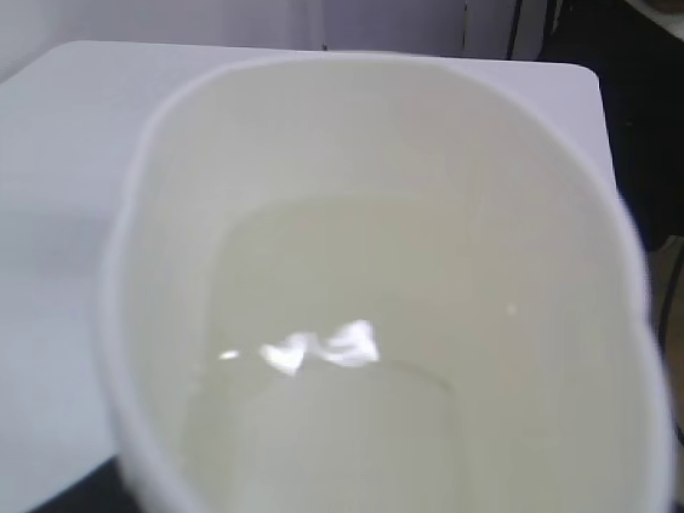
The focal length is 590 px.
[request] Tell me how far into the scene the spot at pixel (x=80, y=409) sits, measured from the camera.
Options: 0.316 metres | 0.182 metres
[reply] 0.316 metres
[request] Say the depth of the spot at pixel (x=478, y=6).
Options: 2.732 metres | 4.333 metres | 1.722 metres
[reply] 1.722 metres
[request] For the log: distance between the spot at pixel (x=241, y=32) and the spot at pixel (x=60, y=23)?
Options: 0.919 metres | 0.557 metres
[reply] 0.557 metres
